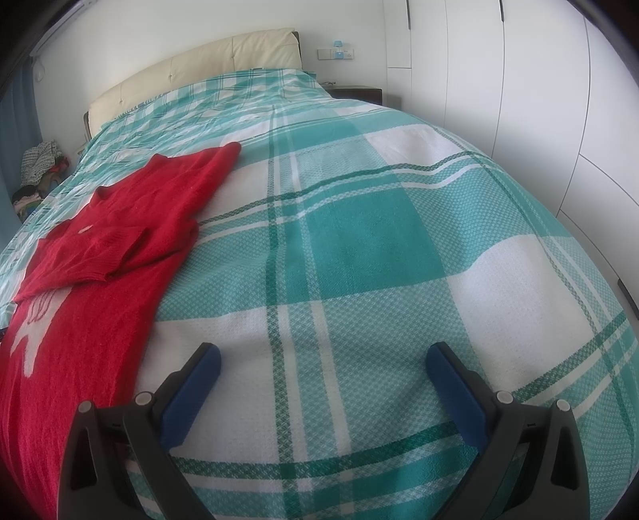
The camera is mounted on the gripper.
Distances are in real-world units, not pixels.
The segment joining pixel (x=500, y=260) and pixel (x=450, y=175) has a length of 83 millimeters.
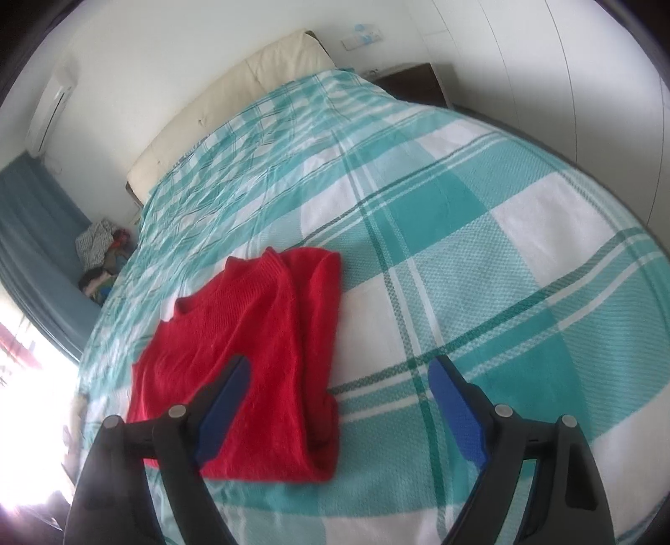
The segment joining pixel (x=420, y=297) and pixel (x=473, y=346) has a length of 52 millimeters.
